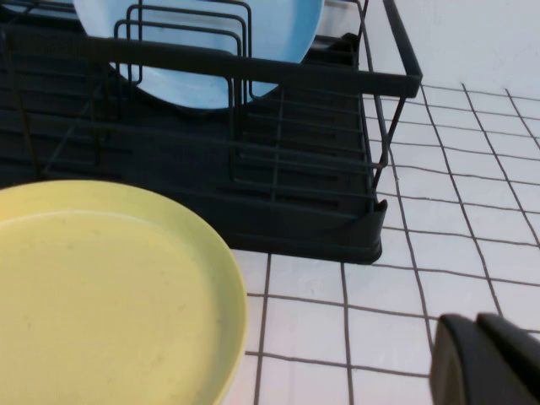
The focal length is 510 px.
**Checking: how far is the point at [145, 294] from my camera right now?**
approximately 11.5 inches

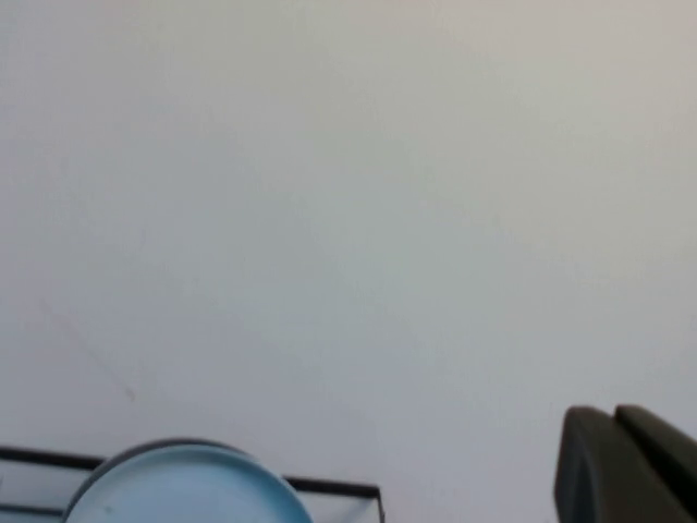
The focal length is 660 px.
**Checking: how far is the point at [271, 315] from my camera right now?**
approximately 22.4 inches

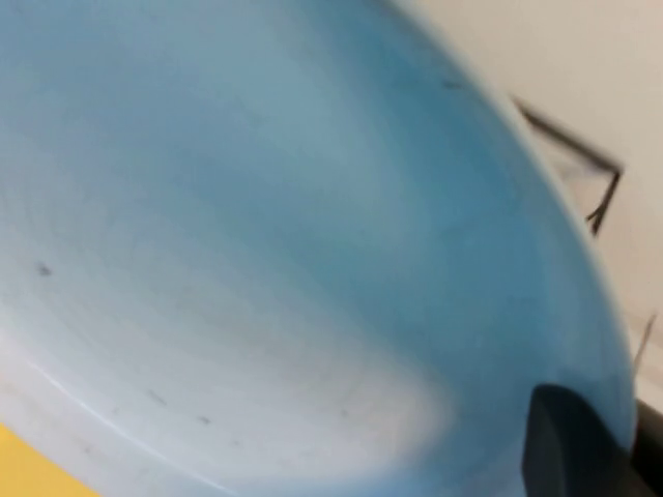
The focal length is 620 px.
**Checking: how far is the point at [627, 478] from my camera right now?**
approximately 3.2 inches

